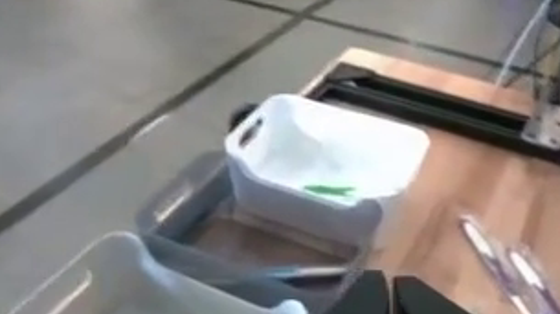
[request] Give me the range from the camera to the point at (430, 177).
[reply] 71.3 cm
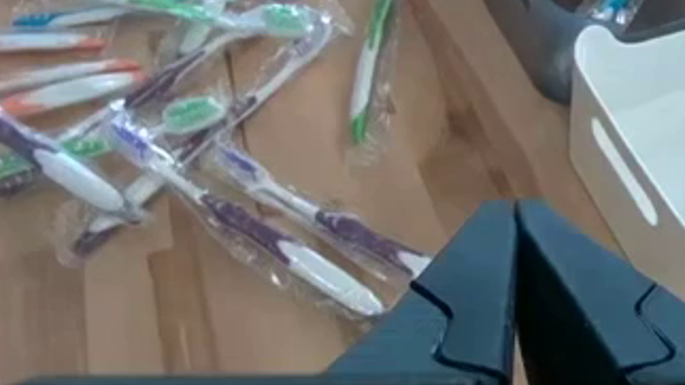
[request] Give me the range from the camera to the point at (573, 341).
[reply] 7.3 cm
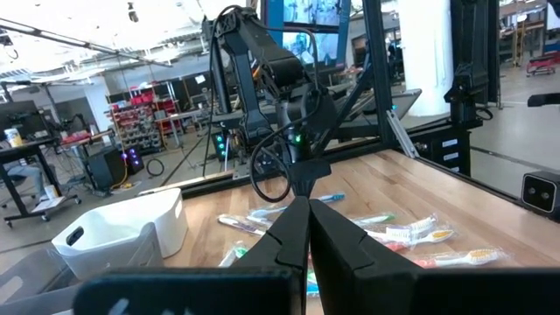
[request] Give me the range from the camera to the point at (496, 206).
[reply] 41.1 cm
